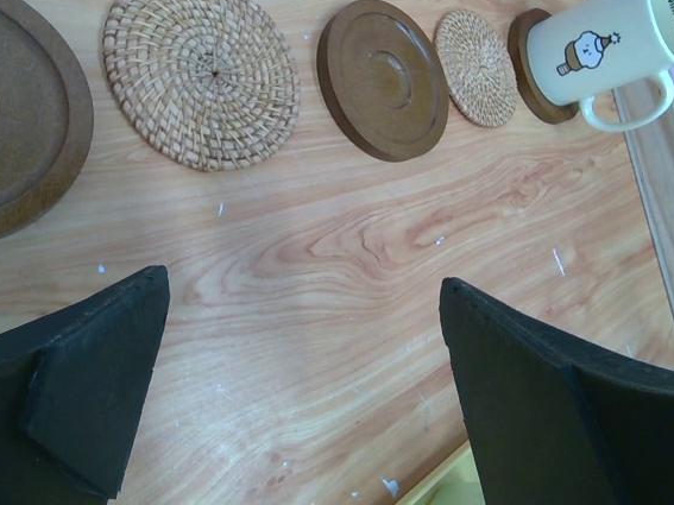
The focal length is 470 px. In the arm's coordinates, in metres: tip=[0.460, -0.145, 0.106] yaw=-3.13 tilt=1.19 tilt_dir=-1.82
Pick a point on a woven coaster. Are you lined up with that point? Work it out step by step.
Woven coaster: pixel (203, 77)
Spot straight below the gripper: (202, 299)
Error right in the image: about -0.012 m
Error up in the image: about 0.111 m
Image right, in the arm's axes = (cos(yaw), sin(yaw)) = (cos(-3.13), sin(-3.13)) = (-1.000, -0.012)
Image up, in the arm's axes = (-sin(yaw), cos(yaw)) = (0.012, -1.000)
Move = error right * image right + error up * image up = -0.012 * (-1.000, -0.012) + 0.111 * (0.012, -1.000) = (0.013, -0.111) m
New position = tip + move = (0.460, -0.145) + (0.013, -0.111) = (0.473, -0.256) m
Length of the move = sqrt(0.013^2 + (-0.111)^2) = 0.112 m
Lined up (within 0.02 m)? 0.112 >= 0.02, so no
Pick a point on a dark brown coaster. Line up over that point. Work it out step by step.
Dark brown coaster: pixel (547, 112)
Spot straight below the gripper: (202, 299)
Error right in the image: about 0.311 m
Error up in the image: about 0.188 m
Image right, in the arm's axes = (cos(yaw), sin(yaw)) = (cos(-3.13), sin(-3.13)) = (-1.000, -0.012)
Image up, in the arm's axes = (-sin(yaw), cos(yaw)) = (0.012, -1.000)
Move = error right * image right + error up * image up = 0.311 * (-1.000, -0.012) + 0.188 * (0.012, -1.000) = (-0.309, -0.192) m
New position = tip + move = (0.460, -0.145) + (-0.309, -0.192) = (0.151, -0.337) m
Length of the move = sqrt((-0.309)^2 + (-0.192)^2) = 0.364 m
Already lined up (within 0.02 m)? 0.364 >= 0.02, so no
